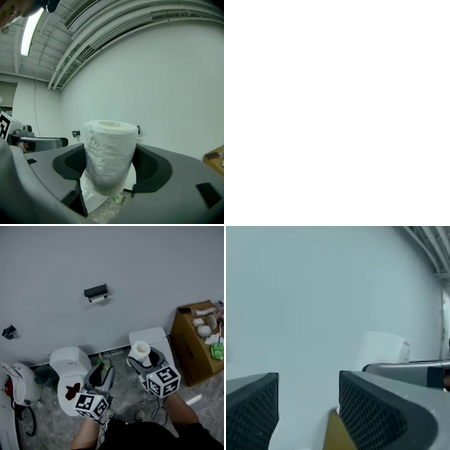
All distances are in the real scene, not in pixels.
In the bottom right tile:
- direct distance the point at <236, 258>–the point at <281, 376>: 66.6 centimeters.
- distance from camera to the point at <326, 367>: 114.3 centimeters.
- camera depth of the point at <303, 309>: 94.3 centimeters.
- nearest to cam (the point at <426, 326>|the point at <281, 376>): The point at <281, 376>.
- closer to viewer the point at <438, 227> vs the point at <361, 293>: The point at <361, 293>.
